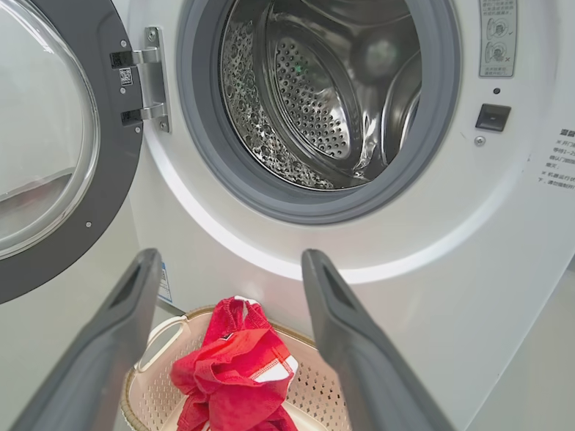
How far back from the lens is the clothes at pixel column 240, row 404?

I'd say 36.9 centimeters.

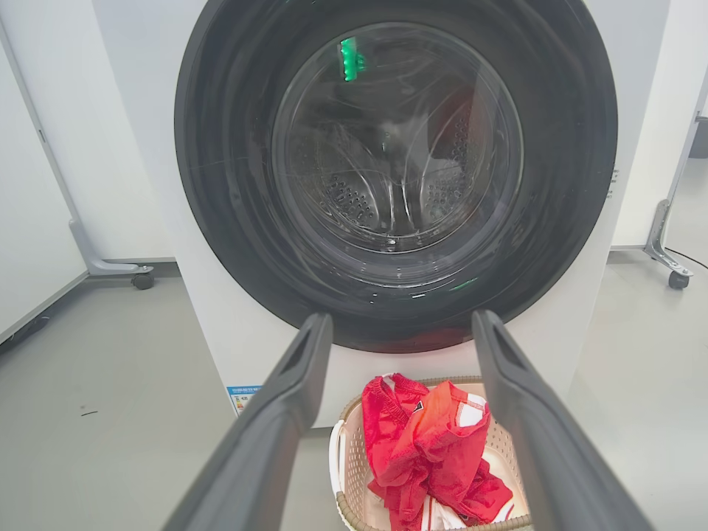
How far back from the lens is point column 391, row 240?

I'd say 48.3 centimeters.

